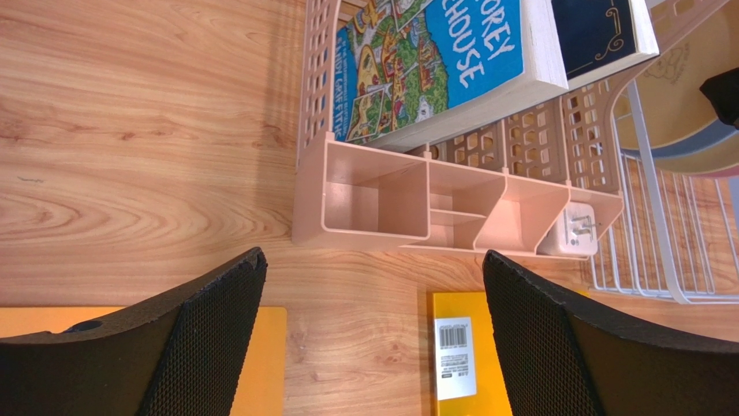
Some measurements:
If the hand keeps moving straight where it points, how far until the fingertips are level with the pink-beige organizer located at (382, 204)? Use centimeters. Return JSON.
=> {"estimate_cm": 15.3}
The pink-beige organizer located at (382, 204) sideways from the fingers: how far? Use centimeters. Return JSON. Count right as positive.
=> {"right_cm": 0.7}
